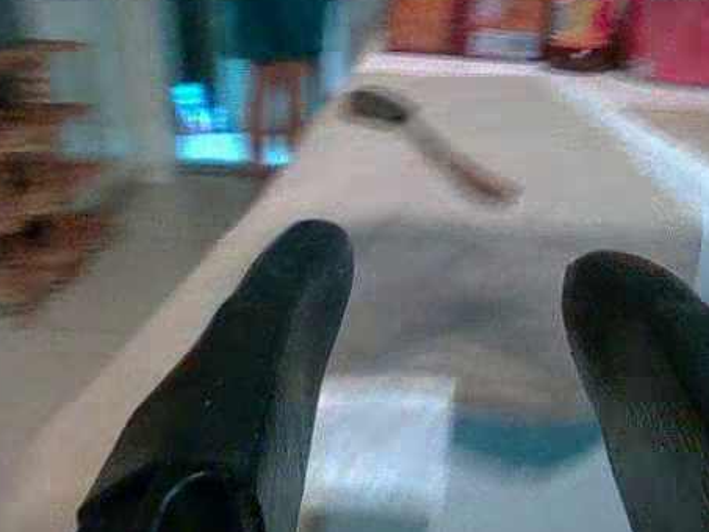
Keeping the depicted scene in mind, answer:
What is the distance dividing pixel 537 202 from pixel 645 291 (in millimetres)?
193

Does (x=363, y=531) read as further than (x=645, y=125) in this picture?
No

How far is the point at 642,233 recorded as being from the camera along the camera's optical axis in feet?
0.791

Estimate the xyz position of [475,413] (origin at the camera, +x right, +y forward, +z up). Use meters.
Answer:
(0.051, 0.265, -0.061)

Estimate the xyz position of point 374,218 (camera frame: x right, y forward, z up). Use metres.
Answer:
(0.009, 0.253, 0.019)

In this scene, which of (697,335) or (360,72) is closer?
(697,335)

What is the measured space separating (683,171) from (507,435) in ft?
0.531

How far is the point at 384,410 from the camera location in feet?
0.878

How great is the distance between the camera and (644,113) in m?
0.421

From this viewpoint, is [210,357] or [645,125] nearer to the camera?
[210,357]

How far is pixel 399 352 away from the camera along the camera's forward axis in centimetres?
25.3

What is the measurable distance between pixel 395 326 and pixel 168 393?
18.3 centimetres

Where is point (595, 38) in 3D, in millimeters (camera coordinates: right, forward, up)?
(216, 539, 204)

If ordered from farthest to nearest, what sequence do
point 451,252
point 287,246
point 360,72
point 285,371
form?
point 360,72 → point 451,252 → point 287,246 → point 285,371

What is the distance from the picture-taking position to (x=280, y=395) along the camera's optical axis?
6.7cm

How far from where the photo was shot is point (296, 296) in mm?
81

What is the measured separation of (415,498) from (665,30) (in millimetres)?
428

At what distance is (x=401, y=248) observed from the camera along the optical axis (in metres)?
0.236

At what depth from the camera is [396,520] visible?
27.6 centimetres

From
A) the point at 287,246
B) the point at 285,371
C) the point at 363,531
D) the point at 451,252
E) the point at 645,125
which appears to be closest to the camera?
the point at 285,371

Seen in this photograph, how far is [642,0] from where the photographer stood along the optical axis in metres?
0.498

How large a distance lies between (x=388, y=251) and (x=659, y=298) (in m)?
0.157

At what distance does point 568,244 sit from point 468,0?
0.431 metres
